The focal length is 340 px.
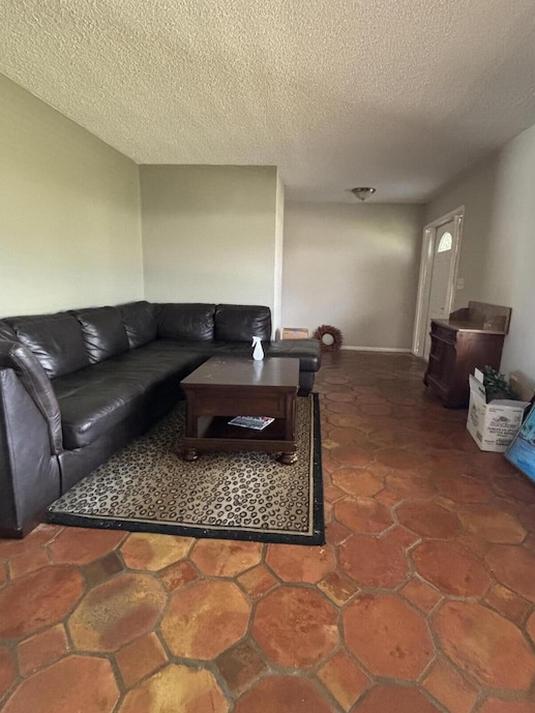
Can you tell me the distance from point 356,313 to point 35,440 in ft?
15.9

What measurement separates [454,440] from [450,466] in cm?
40

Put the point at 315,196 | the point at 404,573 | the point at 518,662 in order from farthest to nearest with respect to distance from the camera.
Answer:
1. the point at 315,196
2. the point at 404,573
3. the point at 518,662

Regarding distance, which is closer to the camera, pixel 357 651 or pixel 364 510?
pixel 357 651

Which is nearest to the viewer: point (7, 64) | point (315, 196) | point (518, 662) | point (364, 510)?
point (518, 662)

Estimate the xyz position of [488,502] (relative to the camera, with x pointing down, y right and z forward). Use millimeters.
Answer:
(771, 1182, 1745)

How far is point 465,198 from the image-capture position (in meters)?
3.60

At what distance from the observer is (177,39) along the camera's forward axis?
176 centimetres

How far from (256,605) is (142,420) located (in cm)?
142

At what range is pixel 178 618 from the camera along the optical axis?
3.94ft

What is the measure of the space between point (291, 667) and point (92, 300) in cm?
322

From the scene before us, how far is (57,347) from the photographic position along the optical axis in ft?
7.96

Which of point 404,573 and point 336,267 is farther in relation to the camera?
point 336,267

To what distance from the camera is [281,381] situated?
6.95 feet

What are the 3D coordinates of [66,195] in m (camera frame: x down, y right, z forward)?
(-1.34, -1.64, 2.89)

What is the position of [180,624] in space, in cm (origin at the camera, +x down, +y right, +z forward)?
(89, -28, 118)

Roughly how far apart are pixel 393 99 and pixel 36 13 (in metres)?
2.03

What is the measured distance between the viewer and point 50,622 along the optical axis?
1200 millimetres

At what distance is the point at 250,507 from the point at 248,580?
0.41 m

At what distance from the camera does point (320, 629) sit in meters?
1.14

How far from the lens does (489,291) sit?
3.03 metres

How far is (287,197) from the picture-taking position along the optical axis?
5.16 meters

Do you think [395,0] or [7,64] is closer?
[395,0]
